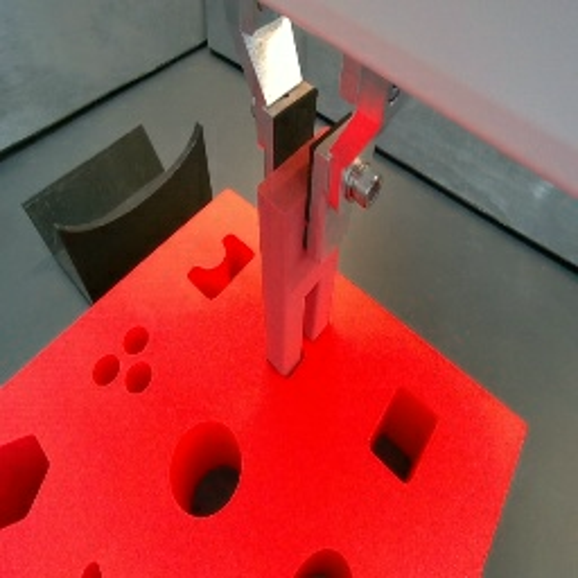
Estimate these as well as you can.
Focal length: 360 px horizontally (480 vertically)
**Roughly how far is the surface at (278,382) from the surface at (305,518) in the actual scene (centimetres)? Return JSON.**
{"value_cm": 5.4}

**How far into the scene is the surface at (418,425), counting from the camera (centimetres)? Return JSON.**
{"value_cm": 19.4}

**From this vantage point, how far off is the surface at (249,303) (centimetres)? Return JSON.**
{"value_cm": 22.1}

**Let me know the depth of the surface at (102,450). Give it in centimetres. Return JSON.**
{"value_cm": 17.7}

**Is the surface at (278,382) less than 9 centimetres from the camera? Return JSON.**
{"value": false}

